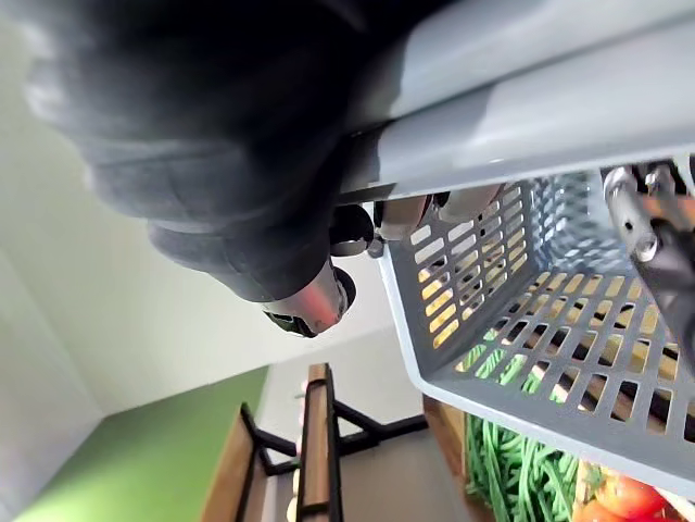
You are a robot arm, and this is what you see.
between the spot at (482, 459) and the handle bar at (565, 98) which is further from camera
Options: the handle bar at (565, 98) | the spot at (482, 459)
the spot at (482, 459)

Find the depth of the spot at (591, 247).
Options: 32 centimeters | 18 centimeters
32 centimeters

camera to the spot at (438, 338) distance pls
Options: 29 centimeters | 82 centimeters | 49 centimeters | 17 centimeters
29 centimeters

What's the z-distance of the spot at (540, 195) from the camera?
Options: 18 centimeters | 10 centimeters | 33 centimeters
33 centimeters

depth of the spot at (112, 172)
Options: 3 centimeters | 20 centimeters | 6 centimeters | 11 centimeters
6 centimeters

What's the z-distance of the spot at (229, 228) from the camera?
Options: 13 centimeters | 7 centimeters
7 centimeters

